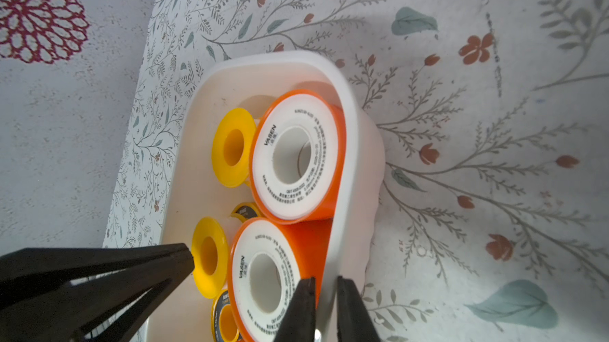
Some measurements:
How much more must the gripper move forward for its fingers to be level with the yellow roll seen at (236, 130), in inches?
About 4.3 in along the axis.
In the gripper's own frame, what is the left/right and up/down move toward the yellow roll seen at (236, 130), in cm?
Move 7.2 cm to the left and 2.8 cm up.
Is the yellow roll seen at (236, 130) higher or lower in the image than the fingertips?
The yellow roll seen at (236, 130) is higher in the image.
